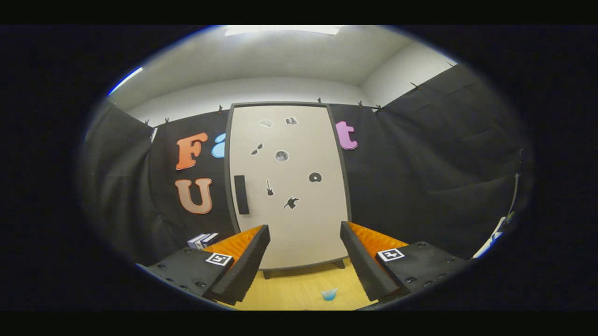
[INFO] closest to lens, point 205,219 or point 230,158: Point 230,158
[INFO] point 197,164 depth (from camera): 954 mm
[INFO] the black vertical bar handle at 241,194 distance to camera: 437 mm
[INFO] lens-to-point 428,161 distance: 867 mm
[INFO] spatial distance point 427,167 to the black vertical bar handle at 241,194: 1207 mm
